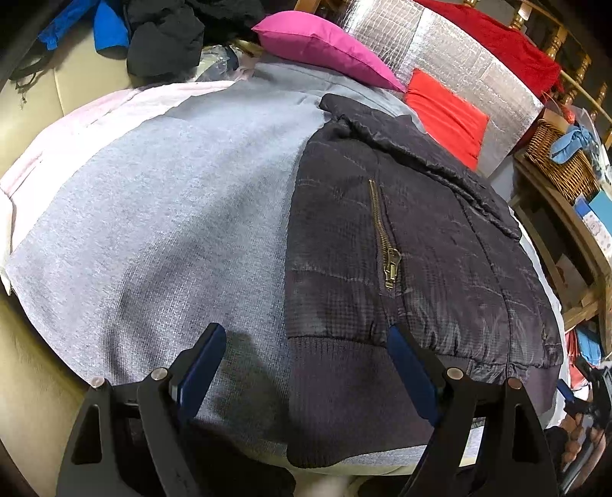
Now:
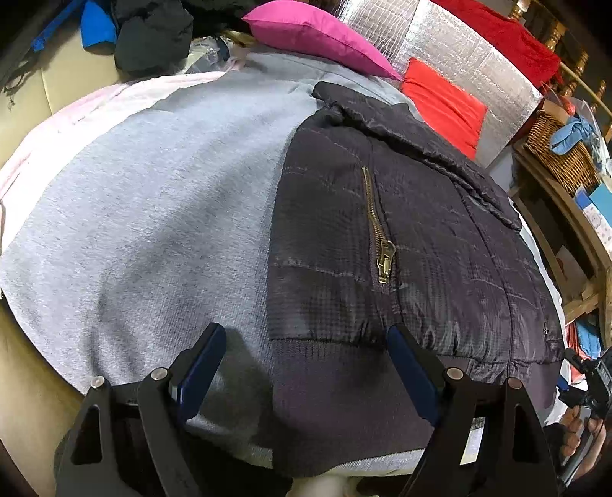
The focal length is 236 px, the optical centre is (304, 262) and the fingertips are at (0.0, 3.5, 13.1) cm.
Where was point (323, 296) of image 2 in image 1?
[336, 298]
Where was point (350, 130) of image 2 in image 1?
[357, 142]
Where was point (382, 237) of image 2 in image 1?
[388, 245]
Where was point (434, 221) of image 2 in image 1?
[436, 230]
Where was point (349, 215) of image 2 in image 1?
[358, 224]
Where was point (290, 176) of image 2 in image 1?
[304, 187]
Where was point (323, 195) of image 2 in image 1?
[334, 206]
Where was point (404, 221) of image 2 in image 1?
[408, 230]
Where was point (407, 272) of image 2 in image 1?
[411, 278]
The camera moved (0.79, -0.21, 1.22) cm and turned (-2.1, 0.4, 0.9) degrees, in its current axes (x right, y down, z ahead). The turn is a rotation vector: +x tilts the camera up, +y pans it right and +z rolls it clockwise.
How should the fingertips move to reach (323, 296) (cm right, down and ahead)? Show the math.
Same point in image 1: (336, 298)
Lens distortion: small
Without the rotation = (336, 298) rotated by (2.1, -0.4, -0.9) degrees = (335, 289)
Disparity in x = 335 − 323 = 12 px
Pixels from centre = 335 − 304 = 31 px
Depth = (focal length × move right − pixels from centre × move ahead) ÷ disparity = (236 × 0.79 − 31 × 1.22) ÷ 12 = (186.44 − 37.82) ÷ 12 = 148.62 ÷ 12 = 12.4 cm
Right of the camera = (x − centre x) × depth ÷ focal length = (323 − 304) × 12.4 ÷ 236 = 1.0 cm
Down from the camera = (y − centre y) × depth ÷ focal length = (296 − 262) × 12.4 ÷ 236 = 1.8 cm
From the fingertips = (right, down, depth) − fingertips = (1.0, 1.8, 12.4) − (0.0, 3.5, 13.1) = (1.0, -1.7, -0.7) cm
If I closed now, would that point be between the fingertips? no
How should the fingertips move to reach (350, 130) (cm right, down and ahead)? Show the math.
Same point in image 1: (357, 142)
Lens distortion: too large to triangulate
Depth ≈ 26.3 cm
Right of the camera ≈ 5.9 cm
Down from the camera ≈ -16.9 cm
From the fingertips = (right, down, depth) − fingertips = (5.9, -16.9, 26.3) − (0.0, 3.5, 13.1) = (5.9, -20.4, 13.2) cm
If I closed now, would that point be between the fingertips? no
